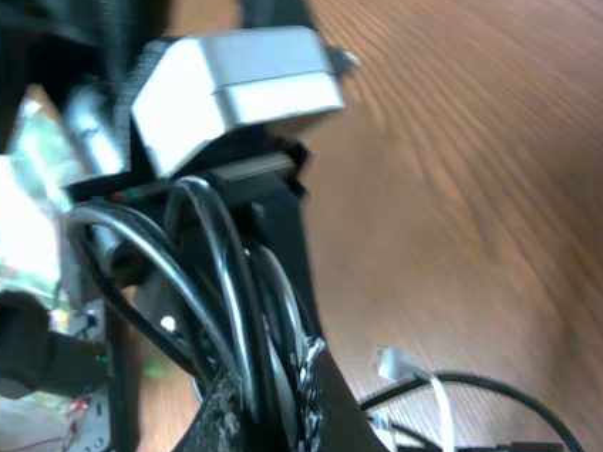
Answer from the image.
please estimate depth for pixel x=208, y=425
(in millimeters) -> about 63 mm
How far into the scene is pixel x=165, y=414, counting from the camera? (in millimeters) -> about 455 mm
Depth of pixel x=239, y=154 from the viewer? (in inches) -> about 5.3 in
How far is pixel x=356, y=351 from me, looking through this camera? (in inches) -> about 14.8 in
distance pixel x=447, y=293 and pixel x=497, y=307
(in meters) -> about 0.036 m
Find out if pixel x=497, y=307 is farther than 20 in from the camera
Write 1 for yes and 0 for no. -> 0
